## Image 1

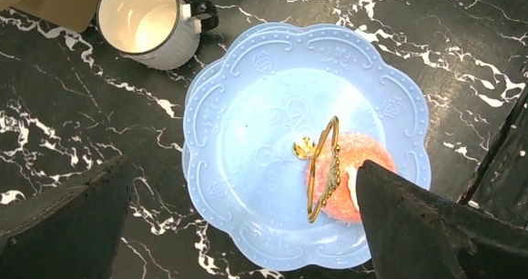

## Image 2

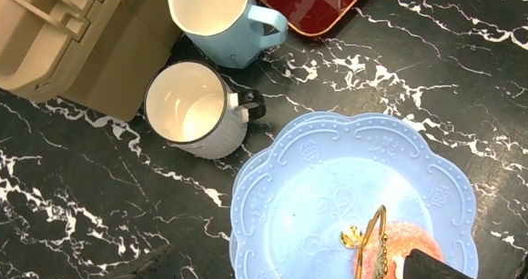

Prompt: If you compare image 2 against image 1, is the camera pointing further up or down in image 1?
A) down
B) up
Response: A) down

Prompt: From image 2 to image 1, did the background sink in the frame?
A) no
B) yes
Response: A) no

